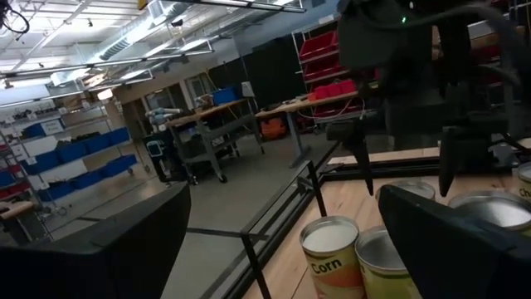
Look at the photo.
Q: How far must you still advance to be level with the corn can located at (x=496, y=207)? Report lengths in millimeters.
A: About 134 millimeters along the axis.
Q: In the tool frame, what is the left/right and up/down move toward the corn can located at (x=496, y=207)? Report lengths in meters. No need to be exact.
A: Move the gripper 0.22 meters to the right and 0.09 meters down.
